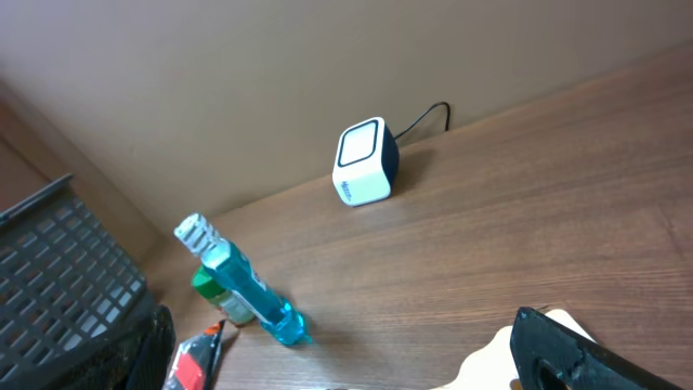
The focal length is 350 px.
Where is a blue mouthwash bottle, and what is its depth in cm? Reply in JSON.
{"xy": [224, 260], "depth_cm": 33.4}
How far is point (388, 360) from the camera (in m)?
0.308
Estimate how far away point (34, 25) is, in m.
0.747
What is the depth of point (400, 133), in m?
0.642
